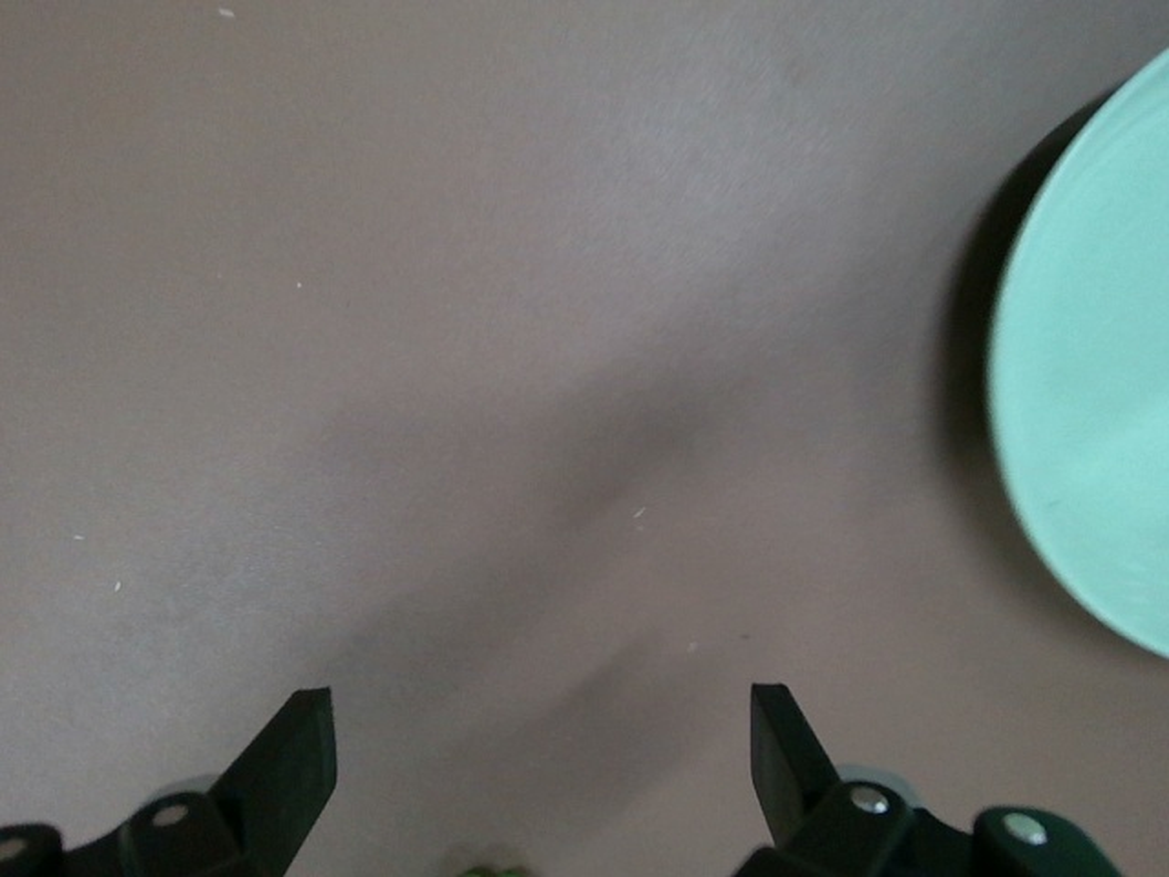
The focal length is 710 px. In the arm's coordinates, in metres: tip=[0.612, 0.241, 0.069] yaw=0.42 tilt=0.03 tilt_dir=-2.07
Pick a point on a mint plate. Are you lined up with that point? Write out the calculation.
Mint plate: at (1098, 457)
Spot straight below the gripper: (559, 591)
Gap right in the image ≈ 0.174 m
Gap up in the image ≈ 0.044 m
Image right, in the arm's axes = (cos(yaw), sin(yaw)) = (cos(0.42), sin(0.42)) = (0.913, 0.408)
Image up, in the arm's axes = (-sin(yaw), cos(yaw)) = (-0.408, 0.913)
Move = gap right × image right + gap up × image up = 0.174 × (0.913, 0.408) + 0.044 × (-0.408, 0.913) = (0.141, 0.111) m
Target = tip + move = (0.612, 0.241) + (0.141, 0.111) = (0.753, 0.352) m
Length of the move = √(0.141² + 0.111²) = 0.179 m
Lined up (within 0.02 m)? 0.179 ≥ 0.02, so no
